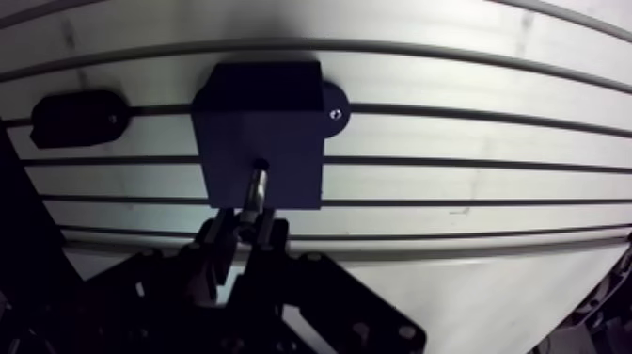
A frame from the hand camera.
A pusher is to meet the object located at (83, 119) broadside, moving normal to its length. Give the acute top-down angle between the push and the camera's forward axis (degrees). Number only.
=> 3
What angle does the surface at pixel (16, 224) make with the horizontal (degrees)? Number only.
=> 85
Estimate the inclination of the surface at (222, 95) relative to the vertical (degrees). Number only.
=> 0
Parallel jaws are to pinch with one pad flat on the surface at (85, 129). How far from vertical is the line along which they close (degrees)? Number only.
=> 15
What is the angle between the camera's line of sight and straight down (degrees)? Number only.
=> 40
